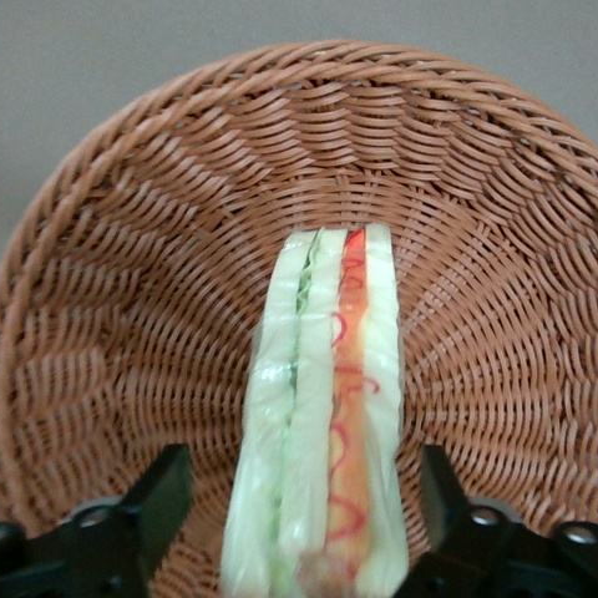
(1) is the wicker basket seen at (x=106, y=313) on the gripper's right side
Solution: No
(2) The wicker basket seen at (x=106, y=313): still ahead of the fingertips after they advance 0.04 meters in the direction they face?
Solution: Yes
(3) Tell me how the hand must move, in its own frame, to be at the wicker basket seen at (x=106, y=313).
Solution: Left 99 millimeters; up 38 millimeters; forward 70 millimeters
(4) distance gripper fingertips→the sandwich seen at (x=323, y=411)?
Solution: 25 millimeters
